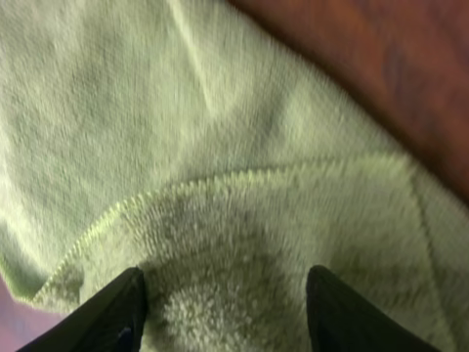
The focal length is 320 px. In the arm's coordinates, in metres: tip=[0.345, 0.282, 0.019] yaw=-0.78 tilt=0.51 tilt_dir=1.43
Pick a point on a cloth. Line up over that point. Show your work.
Cloth: at (134, 138)
Spot straight below the gripper: (226, 284)
Offset right in the image: about -0.041 m
Offset up in the image: about 0.048 m
Image right, in the arm's axes = (cos(yaw), sin(yaw)) = (cos(-0.78), sin(-0.78)) = (0.711, -0.703)
Image up, in the arm's axes = (-sin(yaw), cos(yaw)) = (0.703, 0.711)
Move = offset right * image right + offset up * image up = -0.041 * (0.711, -0.703) + 0.048 * (0.703, 0.711) = (0.005, 0.063) m
Target = tip + move = (0.345, 0.282) + (0.005, 0.063) = (0.350, 0.345) m
Distance to move = sqrt(0.005^2 + 0.063^2) = 0.063 m
Lined up already (within 0.02 m)? 0.063 >= 0.02, so no
